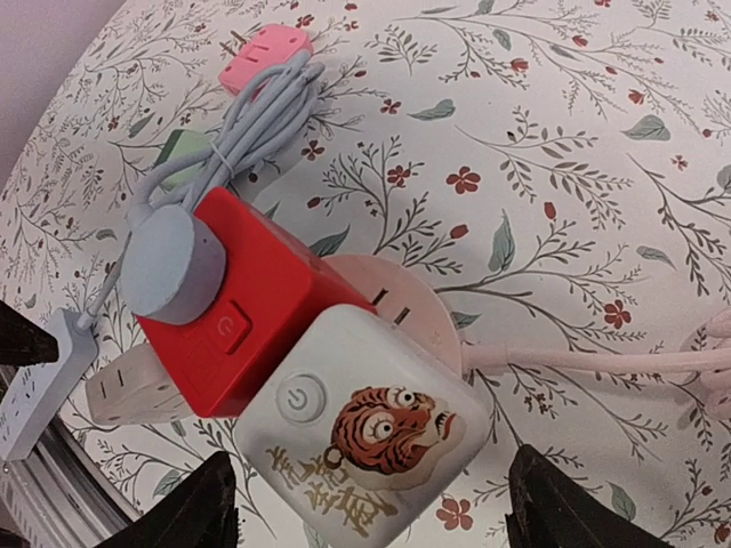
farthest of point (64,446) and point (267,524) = Point (64,446).
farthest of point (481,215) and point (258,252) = Point (481,215).
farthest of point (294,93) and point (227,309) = Point (294,93).
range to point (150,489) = 19.9cm.
